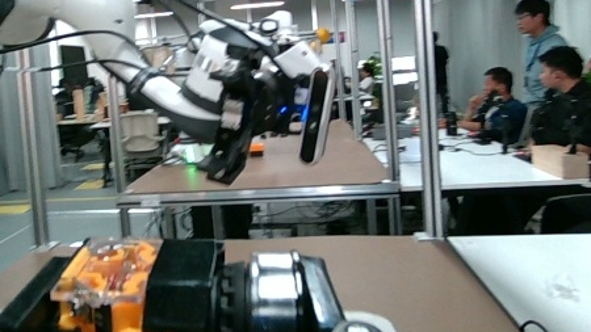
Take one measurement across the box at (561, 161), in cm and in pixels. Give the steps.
Physical size ~ 21.5 cm
Endpoints: (532, 161), (587, 161)
Size in the image = 587 - 532 = 55 px
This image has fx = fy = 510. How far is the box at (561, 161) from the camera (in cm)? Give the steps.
Distance from the camera = focal length * physical size / size in the image = 510 * 21.5 / 55 = 199.4 cm
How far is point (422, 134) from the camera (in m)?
1.400
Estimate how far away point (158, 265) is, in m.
0.137
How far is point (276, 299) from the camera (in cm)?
12.7
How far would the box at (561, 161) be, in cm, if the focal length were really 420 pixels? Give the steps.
Distance from the camera = focal length * physical size / size in the image = 420 * 21.5 / 55 = 164.2 cm
